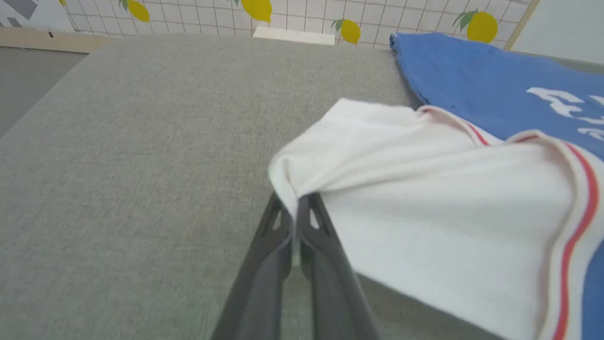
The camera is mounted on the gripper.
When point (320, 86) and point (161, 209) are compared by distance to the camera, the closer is point (161, 209).
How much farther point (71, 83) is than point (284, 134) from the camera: 2 inches.
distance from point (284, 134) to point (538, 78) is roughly 10 inches
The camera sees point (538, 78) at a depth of 12 inches.
